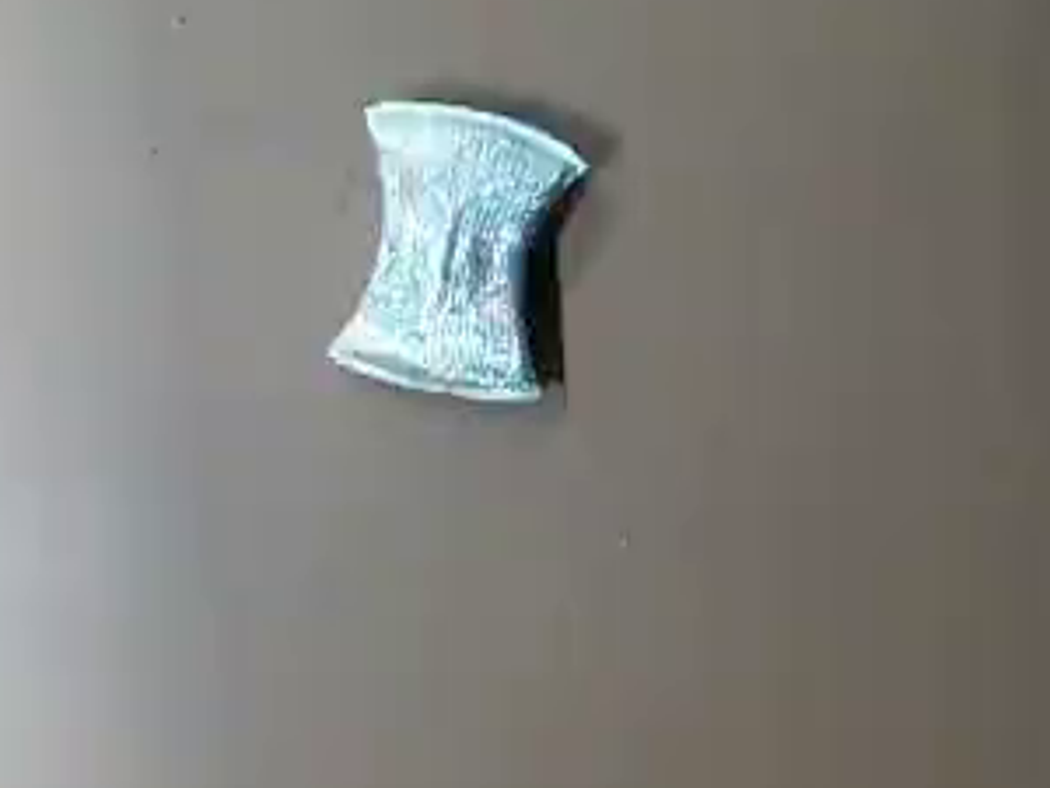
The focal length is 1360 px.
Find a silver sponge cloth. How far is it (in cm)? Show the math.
Pixel: (474, 183)
Opposite edges: (436, 389), (482, 113)
Span in pixels = sqrt((482 - 436)^2 + (389 - 113)^2) = 280 px
Actual span ≈ 11.8 cm
Depth = focal length * actual span / span in pixels = 1360 * 11.8 / 280 = 57.3 cm
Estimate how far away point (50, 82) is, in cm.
58.5
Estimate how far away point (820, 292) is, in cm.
59.2
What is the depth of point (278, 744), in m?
0.652
